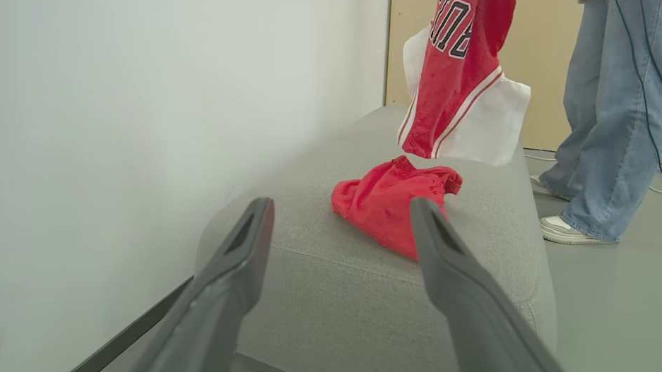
[request] Where in the image can you see the seat?
[reply] (320, 296)
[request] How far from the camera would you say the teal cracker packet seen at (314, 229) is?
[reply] The camera can't see the teal cracker packet from here.
[request] Could you estimate how far point (615, 151) is from the camera?
[reply] 38.3 inches
